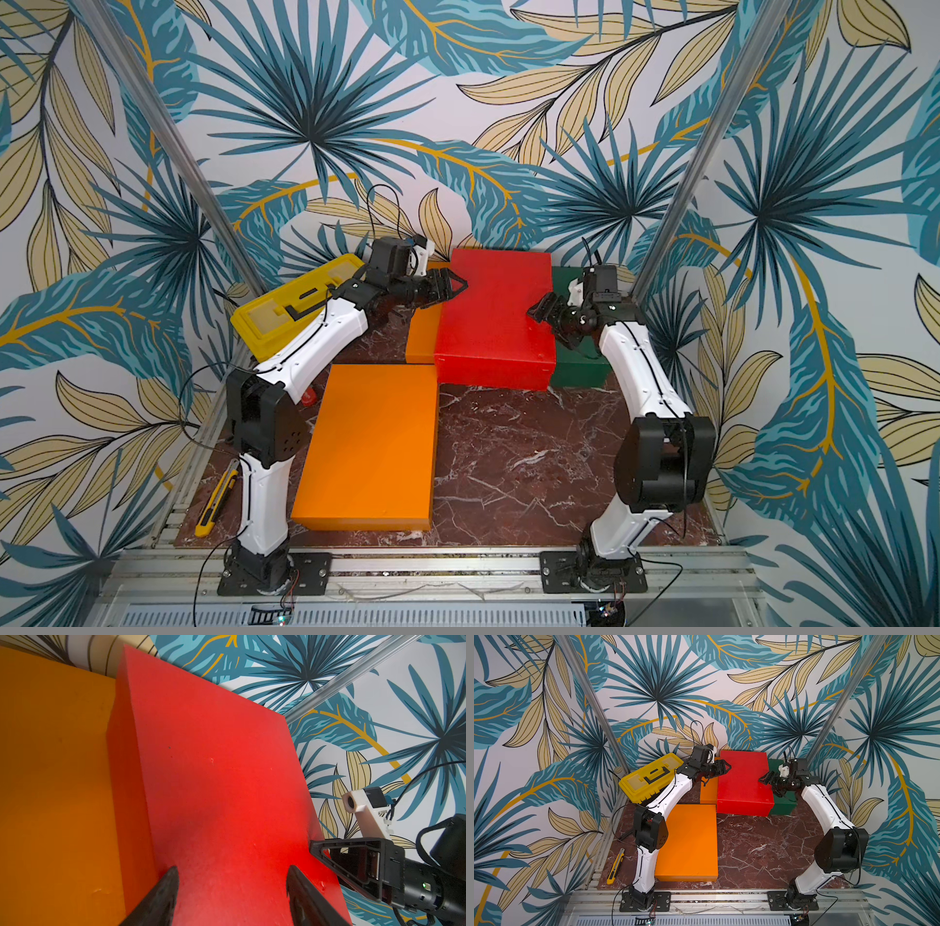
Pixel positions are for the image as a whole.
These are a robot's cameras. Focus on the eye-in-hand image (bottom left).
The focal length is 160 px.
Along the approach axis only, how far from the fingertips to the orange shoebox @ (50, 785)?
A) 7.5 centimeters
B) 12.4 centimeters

A)

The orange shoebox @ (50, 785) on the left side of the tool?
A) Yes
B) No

A)

